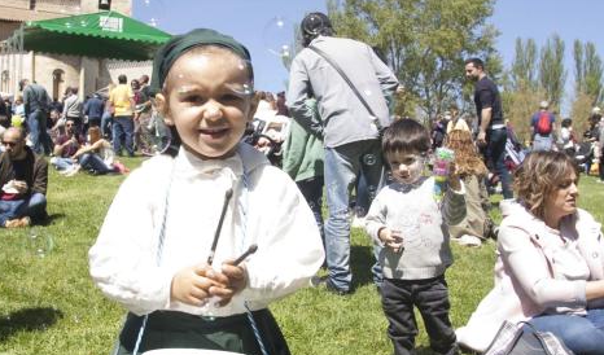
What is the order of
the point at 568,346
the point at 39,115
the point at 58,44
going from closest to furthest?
the point at 568,346
the point at 39,115
the point at 58,44

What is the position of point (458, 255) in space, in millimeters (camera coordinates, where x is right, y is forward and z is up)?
(1509, 6646, -762)

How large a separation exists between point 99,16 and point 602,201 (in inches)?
475

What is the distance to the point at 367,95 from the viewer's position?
5.08 m

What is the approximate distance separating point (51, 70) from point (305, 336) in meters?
45.0

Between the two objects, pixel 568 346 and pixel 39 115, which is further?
pixel 39 115

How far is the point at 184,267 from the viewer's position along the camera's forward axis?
5.43 ft

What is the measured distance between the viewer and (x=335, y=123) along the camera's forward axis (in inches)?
201

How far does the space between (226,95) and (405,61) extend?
4215 cm

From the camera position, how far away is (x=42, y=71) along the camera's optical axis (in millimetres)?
44426

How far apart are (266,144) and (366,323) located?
514 cm

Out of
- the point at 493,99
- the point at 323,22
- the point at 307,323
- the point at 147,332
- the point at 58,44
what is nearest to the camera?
the point at 147,332

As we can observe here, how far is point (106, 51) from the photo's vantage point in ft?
58.4

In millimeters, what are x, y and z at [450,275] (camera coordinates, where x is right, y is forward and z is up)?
(1268, 5872, -841)

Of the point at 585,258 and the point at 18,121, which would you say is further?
the point at 18,121

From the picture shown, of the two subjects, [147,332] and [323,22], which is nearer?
[147,332]

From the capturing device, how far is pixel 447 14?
41.3 meters

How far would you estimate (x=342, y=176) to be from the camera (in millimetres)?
5151

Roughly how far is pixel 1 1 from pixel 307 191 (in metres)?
51.9

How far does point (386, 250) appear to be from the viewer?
341 centimetres

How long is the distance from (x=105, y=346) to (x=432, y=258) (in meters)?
1.91

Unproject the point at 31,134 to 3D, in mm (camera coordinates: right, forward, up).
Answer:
(-5994, 14400, 966)

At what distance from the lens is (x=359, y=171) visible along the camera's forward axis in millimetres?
5616
